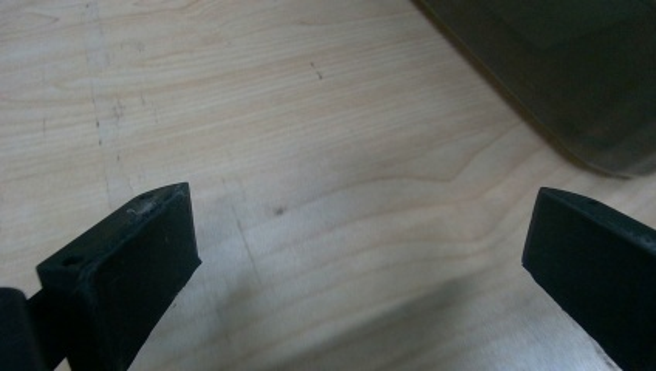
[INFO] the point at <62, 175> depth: 13.0 cm
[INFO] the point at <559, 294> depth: 7.6 cm
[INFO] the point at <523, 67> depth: 13.8 cm
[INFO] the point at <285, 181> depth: 13.0 cm
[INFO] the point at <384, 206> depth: 12.6 cm
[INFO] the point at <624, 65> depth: 10.5 cm
